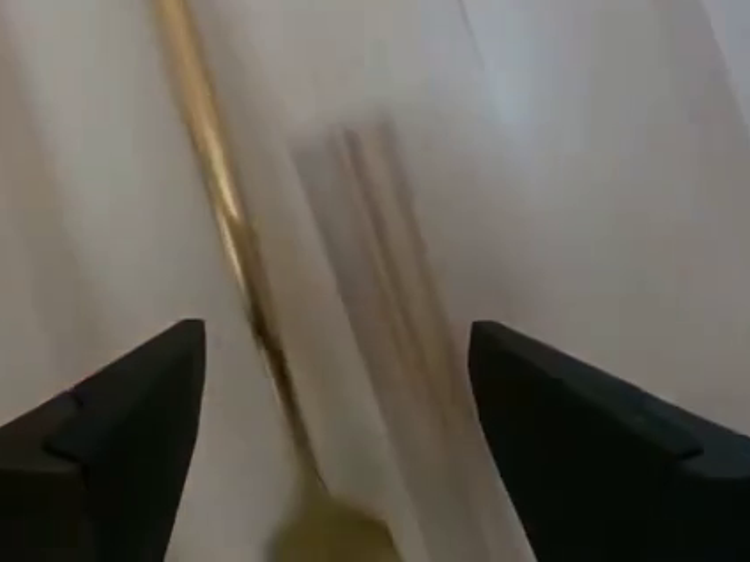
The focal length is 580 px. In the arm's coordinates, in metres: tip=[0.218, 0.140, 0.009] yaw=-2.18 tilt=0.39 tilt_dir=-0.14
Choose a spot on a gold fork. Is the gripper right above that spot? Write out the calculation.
Gold fork: pixel (218, 207)
Going straight down, the gripper lands at: (352, 331)
Offset right in the picture ≈ -0.029 m
Offset up in the picture ≈ 0.026 m
Picture right, in the arm's axes = (cos(yaw), sin(yaw)) = (cos(-2.18), sin(-2.18)) = (-0.572, -0.820)
Picture up, in the arm's axes = (-sin(yaw), cos(yaw)) = (0.820, -0.572)
Move = offset right × picture right + offset up × picture up = -0.029 × (-0.572, -0.820) + 0.026 × (0.820, -0.572) = (0.038, 0.009) m
Goal = tip + move = (0.218, 0.140) + (0.038, 0.009) = (0.256, 0.149) m
Distance to move = √(0.038² + 0.009²) = 0.039 m
Lined up (within 0.02 m)? 0.039 ≥ 0.02, so no
